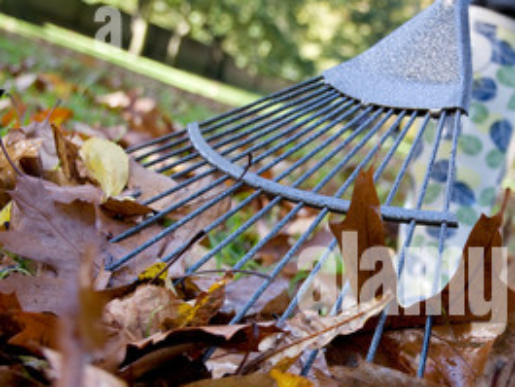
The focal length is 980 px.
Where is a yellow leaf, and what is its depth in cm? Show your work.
Pixel: (105, 164)
Edges: (90, 139), (121, 191)
Size in pixels = √((121 − 90)² + (191 − 139)²) = 61 px
Actual size ≈ 5.1 cm
Depth = focal length × actual size ÷ size in pixels = 980 × 5.1 ÷ 61 = 81.9 cm
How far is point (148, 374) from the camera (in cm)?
58.8
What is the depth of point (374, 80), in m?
0.894
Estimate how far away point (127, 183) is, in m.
0.826
